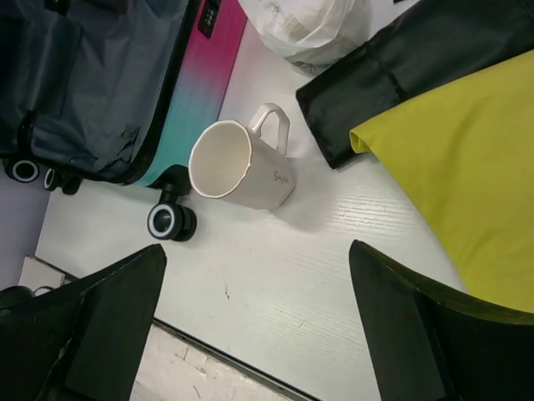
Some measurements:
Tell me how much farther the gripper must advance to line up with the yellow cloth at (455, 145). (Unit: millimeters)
143mm.
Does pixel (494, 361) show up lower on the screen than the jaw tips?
Yes.
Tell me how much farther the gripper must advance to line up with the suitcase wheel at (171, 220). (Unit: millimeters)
195mm.
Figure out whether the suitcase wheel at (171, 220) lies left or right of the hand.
I'd say left.
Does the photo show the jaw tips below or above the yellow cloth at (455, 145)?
The jaw tips appear below the yellow cloth at (455, 145) in the photo.
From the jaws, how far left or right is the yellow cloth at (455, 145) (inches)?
About 6.7in right.
